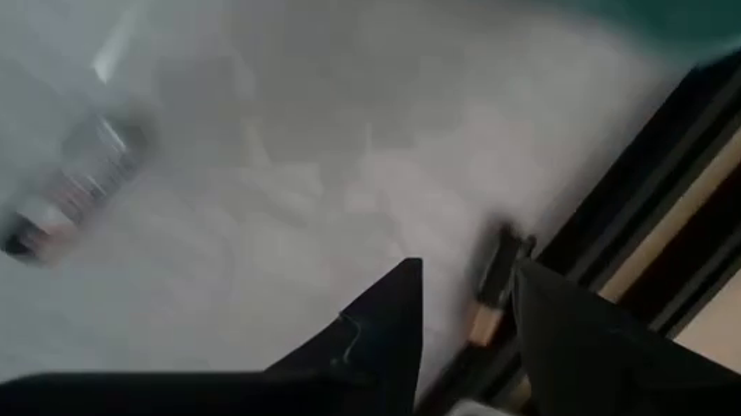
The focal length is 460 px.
(1) Tell me whether the brown-ended battery at column 492, row 291 is left or right of the end effector.
Solution: Right.
(2) Still short of the brown-ended battery at column 492, row 291 after the jaws advance 1 inch straight ahead?
Solution: Yes.
